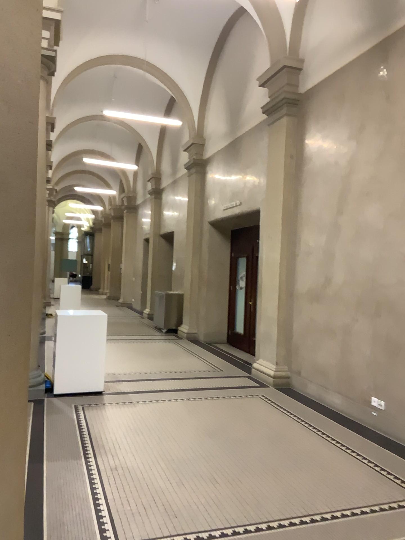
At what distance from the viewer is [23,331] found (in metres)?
1.58

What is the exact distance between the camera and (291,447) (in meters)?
4.18

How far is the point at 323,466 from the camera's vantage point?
3803 mm

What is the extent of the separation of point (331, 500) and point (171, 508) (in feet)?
3.77

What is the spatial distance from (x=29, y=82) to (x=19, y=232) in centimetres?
54

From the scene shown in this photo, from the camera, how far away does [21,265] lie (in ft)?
5.13

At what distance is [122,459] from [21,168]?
2.92 metres

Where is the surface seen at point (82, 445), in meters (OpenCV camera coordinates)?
(-1.05, 1.60, 3.99)

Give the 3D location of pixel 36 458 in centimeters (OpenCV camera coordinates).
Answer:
(-136, 158, 370)

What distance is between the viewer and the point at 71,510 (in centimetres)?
295

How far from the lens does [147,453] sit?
12.8 ft

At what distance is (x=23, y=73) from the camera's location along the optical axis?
5.18 ft

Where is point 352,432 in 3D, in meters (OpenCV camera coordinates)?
(1.57, 1.76, 4.73)

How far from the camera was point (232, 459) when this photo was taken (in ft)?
12.6

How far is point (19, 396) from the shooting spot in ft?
4.96
